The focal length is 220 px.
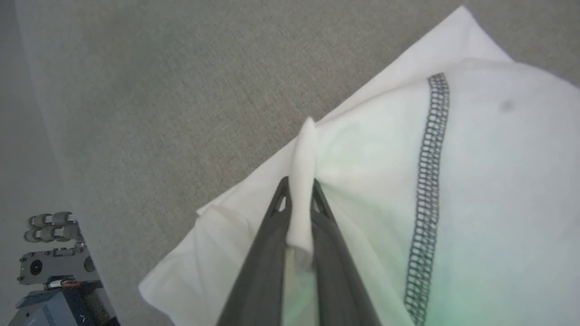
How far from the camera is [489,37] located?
0.13m

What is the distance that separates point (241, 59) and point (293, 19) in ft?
0.15

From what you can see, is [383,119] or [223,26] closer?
[383,119]

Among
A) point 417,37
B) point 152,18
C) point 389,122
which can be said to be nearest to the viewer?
point 389,122

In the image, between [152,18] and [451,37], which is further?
[152,18]

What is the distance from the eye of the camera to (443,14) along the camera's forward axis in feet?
0.46

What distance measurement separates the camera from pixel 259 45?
0.493ft

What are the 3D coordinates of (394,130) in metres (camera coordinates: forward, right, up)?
(0.118, 0.056, 0.018)

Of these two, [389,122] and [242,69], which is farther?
[242,69]

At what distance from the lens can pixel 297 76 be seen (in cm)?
14.3

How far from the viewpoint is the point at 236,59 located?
15.0 cm

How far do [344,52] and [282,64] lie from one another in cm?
4.0

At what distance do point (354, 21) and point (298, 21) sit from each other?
1.45 inches

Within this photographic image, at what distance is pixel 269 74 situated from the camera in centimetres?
14.5

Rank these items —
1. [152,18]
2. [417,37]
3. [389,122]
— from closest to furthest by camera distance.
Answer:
[389,122] < [417,37] < [152,18]

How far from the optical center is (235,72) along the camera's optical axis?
0.488 feet

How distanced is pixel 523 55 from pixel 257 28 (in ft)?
0.55

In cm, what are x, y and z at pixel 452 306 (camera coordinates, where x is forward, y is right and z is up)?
(10.0, 7.6, -6.7)

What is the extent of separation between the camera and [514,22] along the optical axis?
0.431 ft

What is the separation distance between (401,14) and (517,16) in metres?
0.07

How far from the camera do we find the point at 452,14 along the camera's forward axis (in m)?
0.13

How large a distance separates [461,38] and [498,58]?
2.4 cm

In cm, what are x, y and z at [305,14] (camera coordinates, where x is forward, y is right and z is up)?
(15.1, 1.1, 10.2)
